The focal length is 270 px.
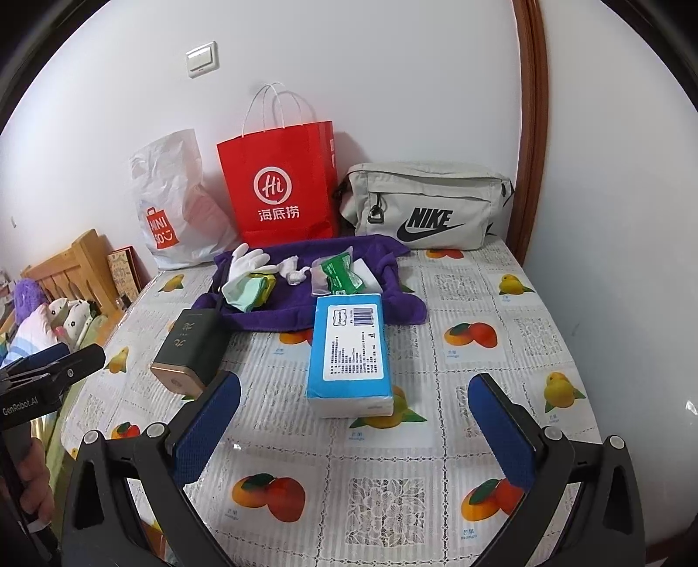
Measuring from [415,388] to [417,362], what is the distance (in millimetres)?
42

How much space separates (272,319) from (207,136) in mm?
539

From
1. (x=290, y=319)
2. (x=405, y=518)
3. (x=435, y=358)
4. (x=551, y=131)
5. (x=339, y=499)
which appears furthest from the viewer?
(x=551, y=131)

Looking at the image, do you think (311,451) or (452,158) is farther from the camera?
(452,158)

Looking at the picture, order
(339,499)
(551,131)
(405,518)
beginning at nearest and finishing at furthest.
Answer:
(405,518), (339,499), (551,131)

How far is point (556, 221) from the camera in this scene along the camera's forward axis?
0.493m

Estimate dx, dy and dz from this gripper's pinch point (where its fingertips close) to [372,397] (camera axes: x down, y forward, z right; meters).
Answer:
(0.065, 0.128, 0.017)

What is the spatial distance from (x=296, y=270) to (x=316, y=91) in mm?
420

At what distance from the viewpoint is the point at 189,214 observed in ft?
1.568

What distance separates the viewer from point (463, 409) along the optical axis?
286 millimetres

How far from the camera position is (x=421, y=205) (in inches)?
19.81

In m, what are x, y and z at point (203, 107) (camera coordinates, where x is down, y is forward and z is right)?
(-0.483, 0.476, -0.388)

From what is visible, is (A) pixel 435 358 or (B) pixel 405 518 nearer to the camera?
(B) pixel 405 518

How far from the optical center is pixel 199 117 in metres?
0.493

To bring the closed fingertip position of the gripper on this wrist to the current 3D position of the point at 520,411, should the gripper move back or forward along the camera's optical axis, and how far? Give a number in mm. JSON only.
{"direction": "back", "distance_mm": 53}

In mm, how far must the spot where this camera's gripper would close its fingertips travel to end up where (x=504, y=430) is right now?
75

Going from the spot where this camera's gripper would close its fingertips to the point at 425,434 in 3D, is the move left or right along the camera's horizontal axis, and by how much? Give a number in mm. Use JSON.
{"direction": "right", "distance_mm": 79}

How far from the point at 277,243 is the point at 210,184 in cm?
28.4

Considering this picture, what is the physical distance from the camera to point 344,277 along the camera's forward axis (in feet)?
1.400

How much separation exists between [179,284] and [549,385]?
73.5cm

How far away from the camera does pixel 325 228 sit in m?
0.567

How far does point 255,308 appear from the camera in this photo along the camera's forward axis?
0.442 m

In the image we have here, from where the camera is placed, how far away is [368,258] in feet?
1.710

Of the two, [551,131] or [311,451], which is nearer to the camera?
[311,451]

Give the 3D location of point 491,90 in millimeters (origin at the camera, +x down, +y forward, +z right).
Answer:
(-497, 443, 330)

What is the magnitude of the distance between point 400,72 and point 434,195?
31.3cm

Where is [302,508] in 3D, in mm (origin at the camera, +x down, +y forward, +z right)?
(218, 210, -54)
